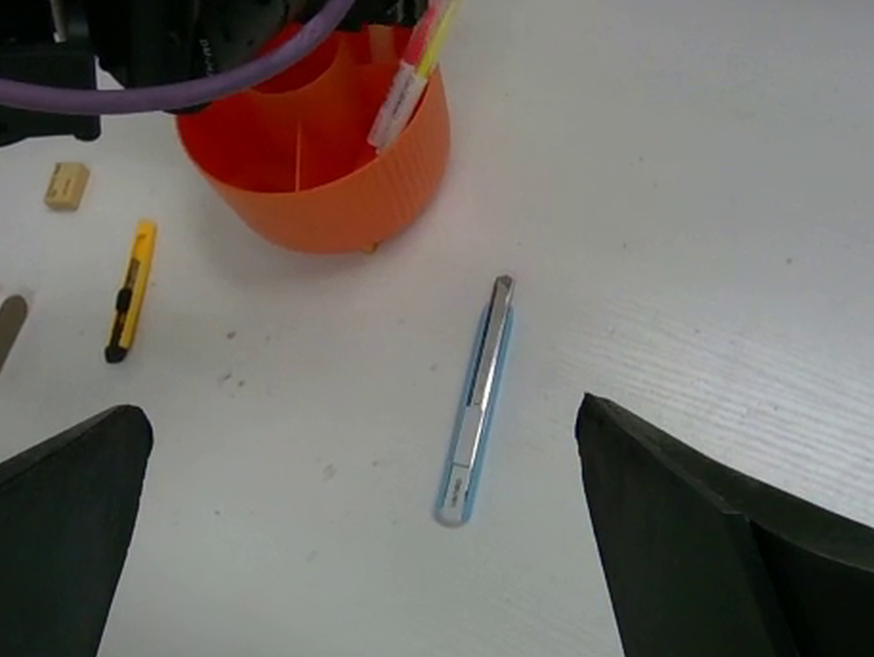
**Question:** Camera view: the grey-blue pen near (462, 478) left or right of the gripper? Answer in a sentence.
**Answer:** With respect to the fingers, the grey-blue pen is located on the right.

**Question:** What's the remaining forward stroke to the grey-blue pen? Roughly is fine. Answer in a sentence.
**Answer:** To be level with the grey-blue pen, the gripper must still advance 0.11 meters.

